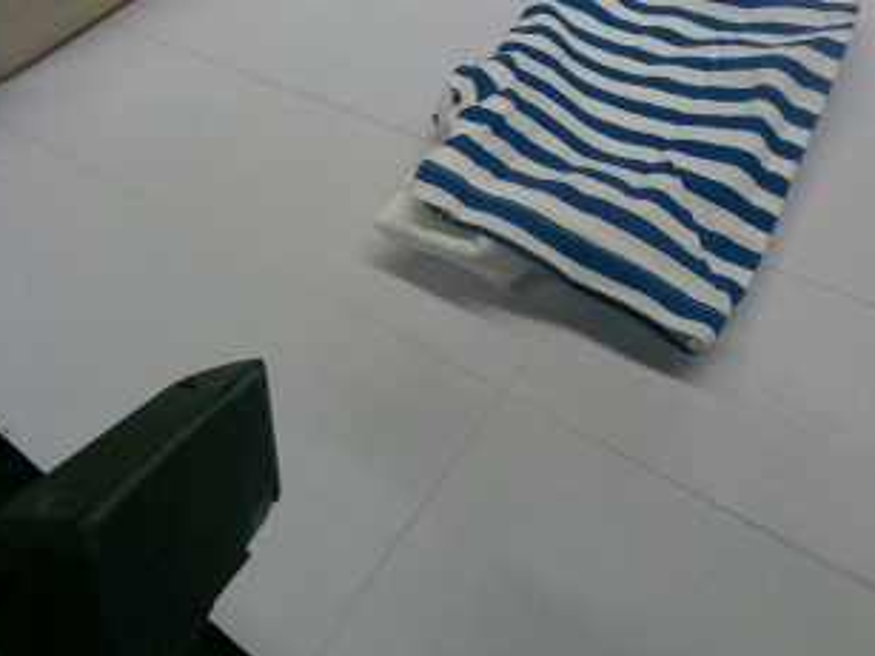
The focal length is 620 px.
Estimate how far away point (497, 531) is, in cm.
18.9
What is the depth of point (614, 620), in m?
0.17
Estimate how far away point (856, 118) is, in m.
0.27
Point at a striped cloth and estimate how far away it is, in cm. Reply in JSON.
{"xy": [602, 178], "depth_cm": 23.1}
